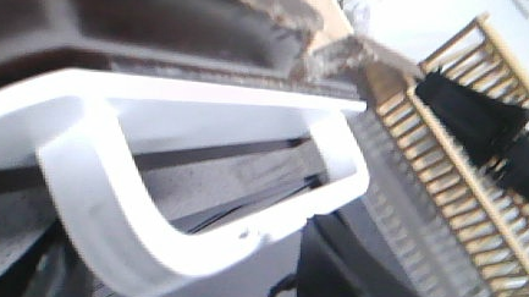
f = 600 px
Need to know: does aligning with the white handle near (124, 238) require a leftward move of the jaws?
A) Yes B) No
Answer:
A)
